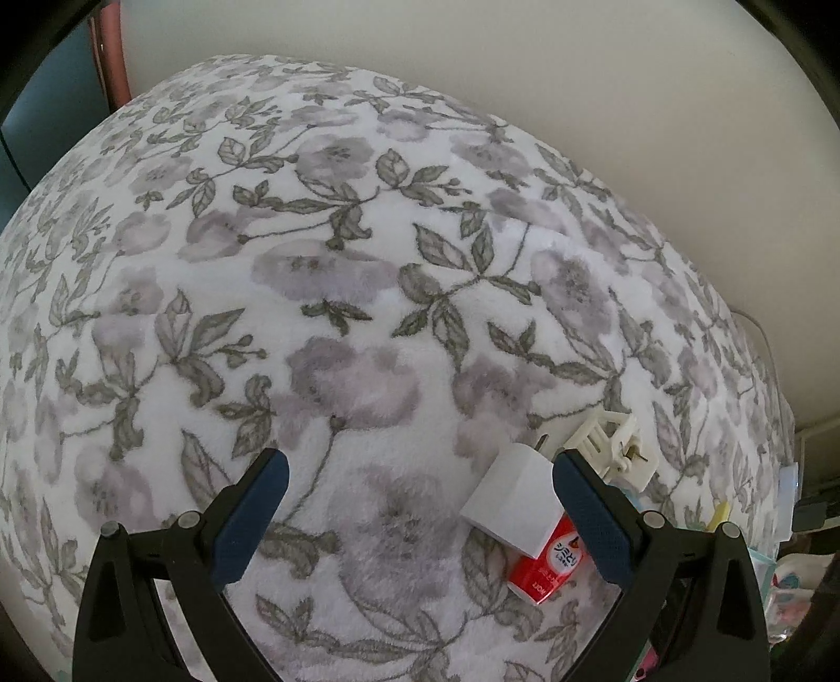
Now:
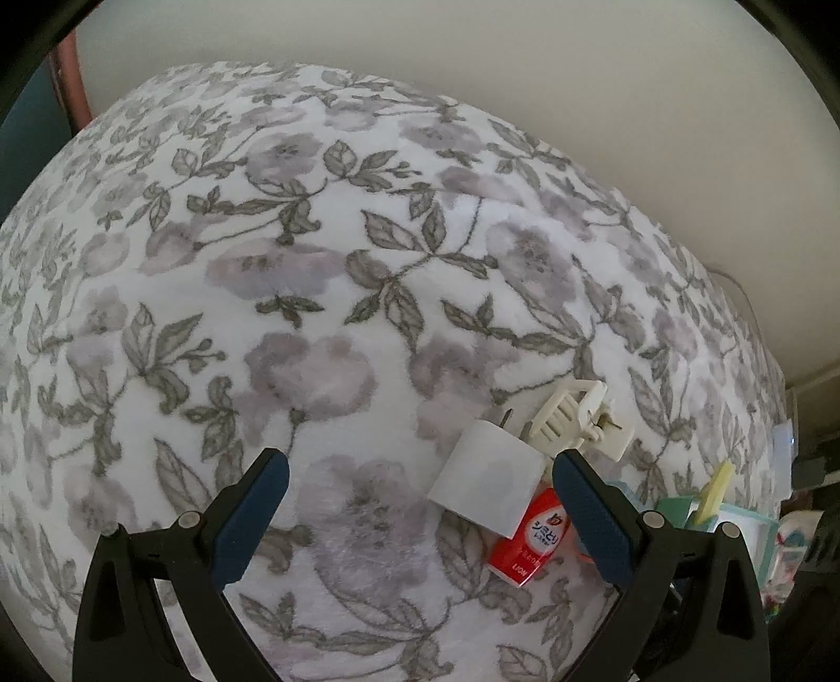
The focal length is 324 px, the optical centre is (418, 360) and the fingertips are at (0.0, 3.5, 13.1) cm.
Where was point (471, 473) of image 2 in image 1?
[502, 492]
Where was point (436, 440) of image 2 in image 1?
[473, 458]
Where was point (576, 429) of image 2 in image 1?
[607, 459]
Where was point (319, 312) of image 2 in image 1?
[367, 322]
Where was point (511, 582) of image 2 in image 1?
[528, 599]
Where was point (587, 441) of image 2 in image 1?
[615, 470]
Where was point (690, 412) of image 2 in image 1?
[705, 448]
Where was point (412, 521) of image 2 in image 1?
[442, 535]
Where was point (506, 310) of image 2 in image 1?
[546, 337]
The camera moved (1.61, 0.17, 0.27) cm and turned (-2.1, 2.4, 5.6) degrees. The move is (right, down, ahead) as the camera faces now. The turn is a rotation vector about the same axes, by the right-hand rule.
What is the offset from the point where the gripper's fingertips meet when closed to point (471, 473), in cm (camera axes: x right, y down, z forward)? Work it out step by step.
In image 1: (502, 492)
Lens distortion: too large to triangulate
Depth by eye ≈ 12.8 cm
Right of the camera ≈ 2.2 cm
Down from the camera ≈ 4.7 cm
Offset = (right, down, depth) - fingertips = (2.2, 4.7, 12.8) - (0.0, 3.5, 13.1) = (2.2, 1.2, -0.3) cm
Between the fingers? maybe
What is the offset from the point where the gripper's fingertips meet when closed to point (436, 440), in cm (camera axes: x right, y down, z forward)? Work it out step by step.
In image 1: (473, 458)
Lens distortion: too large to triangulate
Depth by eye ≈ 15.5 cm
Right of the camera = (x - centre x) · depth / focal length = (436 - 418) · 15.5 / 324 = 0.9 cm
Down from the camera = (y - centre y) · depth / focal length = (440 - 360) · 15.5 / 324 = 3.8 cm
Offset = (right, down, depth) - fingertips = (0.9, 3.8, 15.5) - (0.0, 3.5, 13.1) = (0.9, 0.3, 2.4) cm
Between the fingers? no
